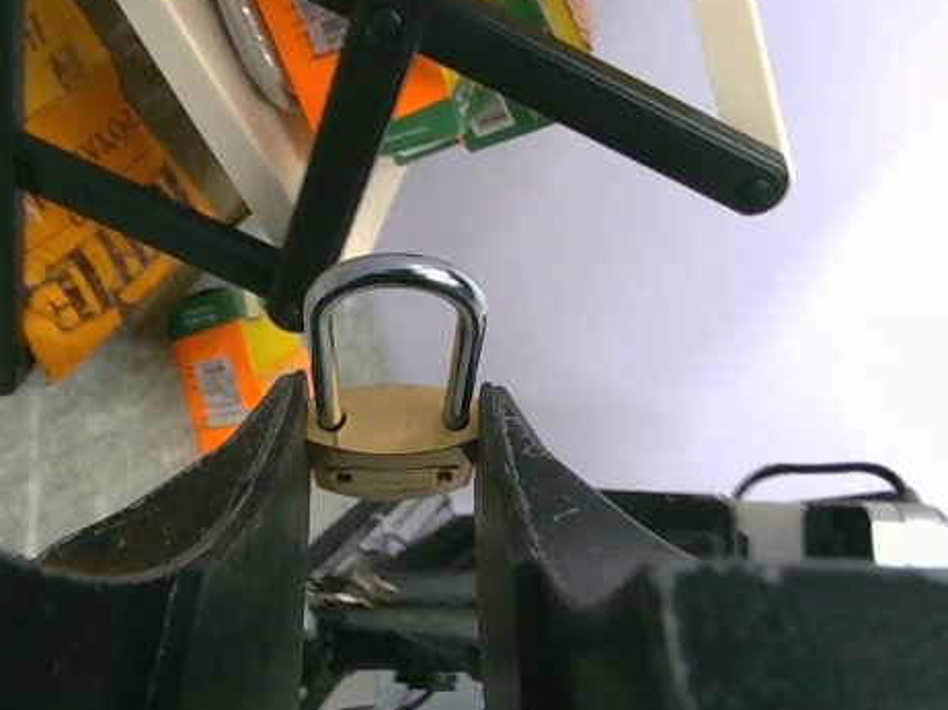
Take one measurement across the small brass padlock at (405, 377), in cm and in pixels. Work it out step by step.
Real span ≈ 2.7 cm
Edges: (312, 377), (475, 377)
Span in pixels = 475 - 312 = 163 px
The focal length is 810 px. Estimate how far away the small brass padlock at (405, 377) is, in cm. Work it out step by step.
Distance = focal length × real span / span in pixels = 810 × 2.7 / 163 = 13.4 cm
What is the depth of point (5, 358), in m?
0.433
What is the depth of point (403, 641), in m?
0.644
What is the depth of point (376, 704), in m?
0.746
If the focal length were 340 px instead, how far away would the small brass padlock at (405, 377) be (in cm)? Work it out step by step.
Distance = focal length × real span / span in pixels = 340 × 2.7 / 163 = 5.6 cm
